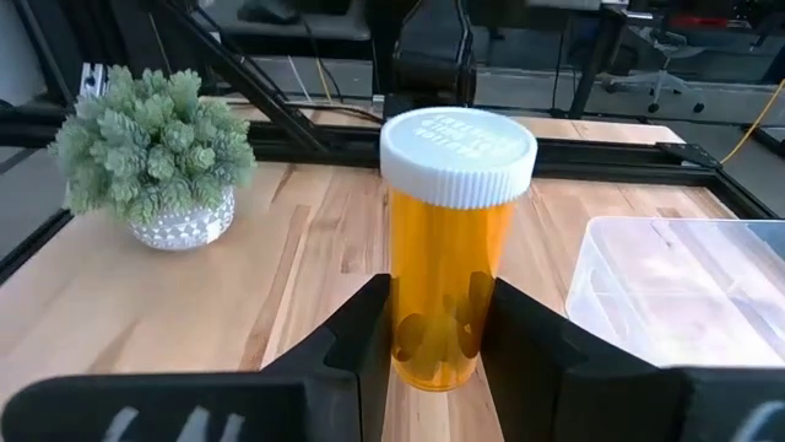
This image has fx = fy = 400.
In this image, the depth of the white cap is roughly 6.9 centimetres.
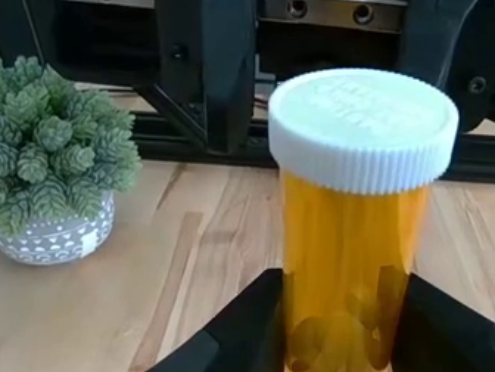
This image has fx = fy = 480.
In this image, the depth of the orange medicine bottle at [352, 259] is roughly 7.7 centimetres.
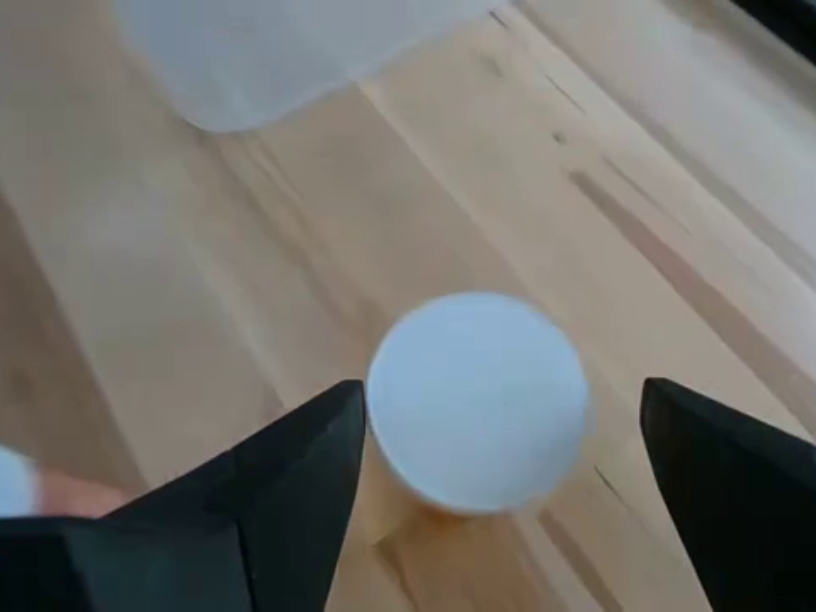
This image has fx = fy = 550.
In this image, the depth of the white-capped orange bottle is roughly 10.7 centimetres.
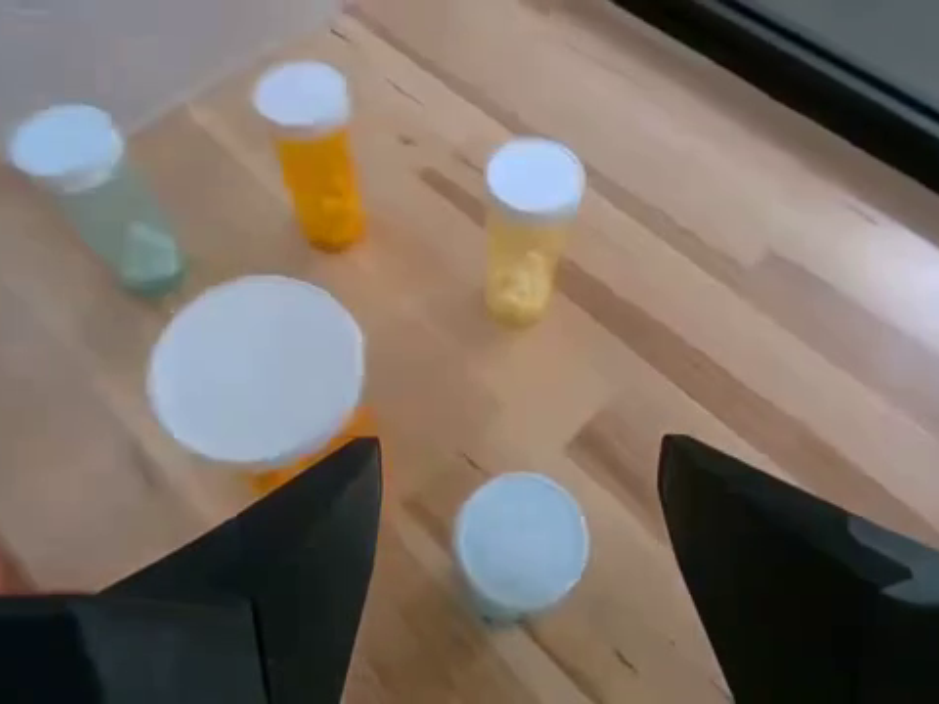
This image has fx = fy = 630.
In this image, the depth of the large white cap at [257, 372] is roughly 13.2 centimetres.
